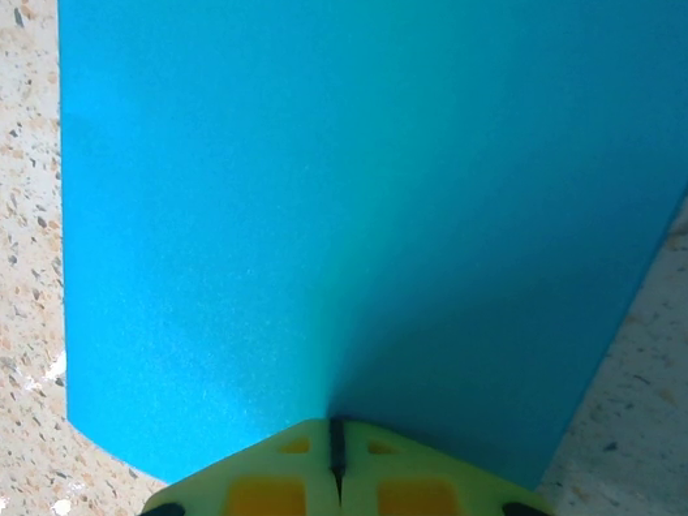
The surface at [580, 325] — depth? (Unit: millimetres) Answer in JSON.
=> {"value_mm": 68}
depth of the surface at [157, 400]
(Unit: millimetres) Answer in JSON.
=> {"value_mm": 111}
Checking: how far is the surface at [60, 344] from my camera right now? (Unit: millimetres) Answer in JSON.
=> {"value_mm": 122}
How far back is the surface at [72, 123] relative to the surface at [615, 349], as seen by the camera? (Unit: millimetres) Answer in JSON.
=> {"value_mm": 27}
Say the depth of the surface at [649, 266]. (Unit: millimetres) Answer in JSON.
=> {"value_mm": 62}
What's the range from the camera to the surface at [296, 84]? (Unit: millimetres) Answer in JSON.
=> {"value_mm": 73}
Tell me how far it is between the surface at [580, 325] and the surface at [157, 400]. (Unit: millimetres) Answer in JSON.
=> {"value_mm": 88}
Tell me how far it is between the surface at [615, 349] and the surface at [296, 84]. (Unit: millimetres) Answer in JSON.
=> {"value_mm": 57}
